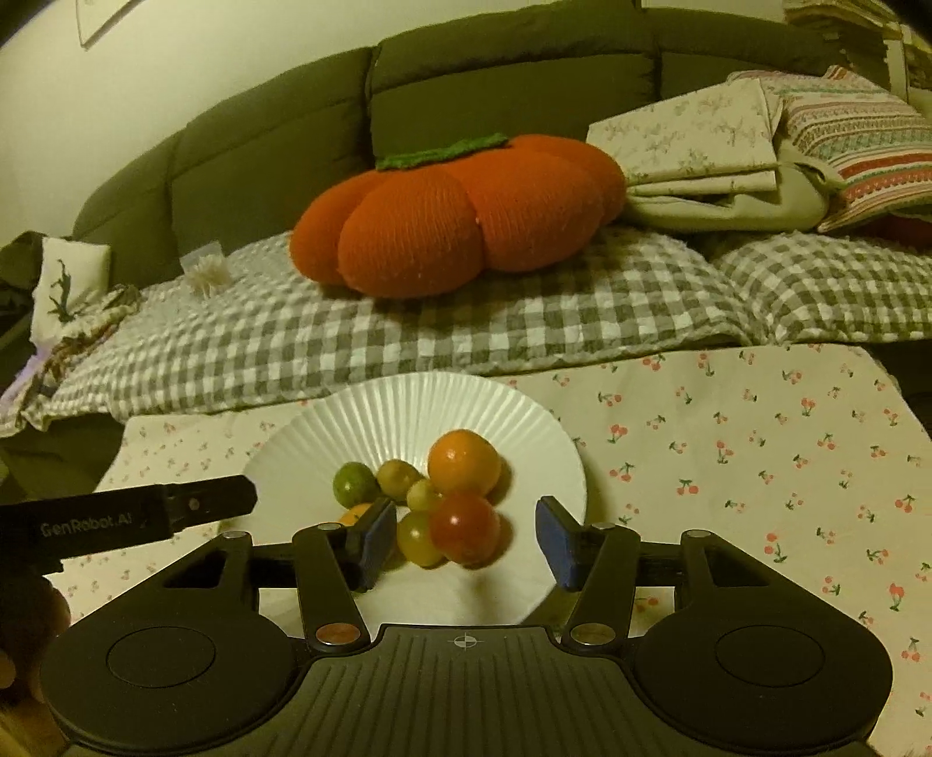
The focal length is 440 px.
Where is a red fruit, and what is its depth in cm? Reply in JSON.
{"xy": [464, 527], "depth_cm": 19.9}
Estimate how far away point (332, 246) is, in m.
0.361
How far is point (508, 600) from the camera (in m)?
0.176
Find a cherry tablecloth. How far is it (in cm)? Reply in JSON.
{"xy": [757, 455], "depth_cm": 23.6}
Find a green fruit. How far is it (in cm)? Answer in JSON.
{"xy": [355, 484], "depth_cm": 24.8}
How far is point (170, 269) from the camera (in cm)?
90.9
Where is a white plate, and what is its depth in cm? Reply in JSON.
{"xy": [407, 407], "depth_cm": 30.0}
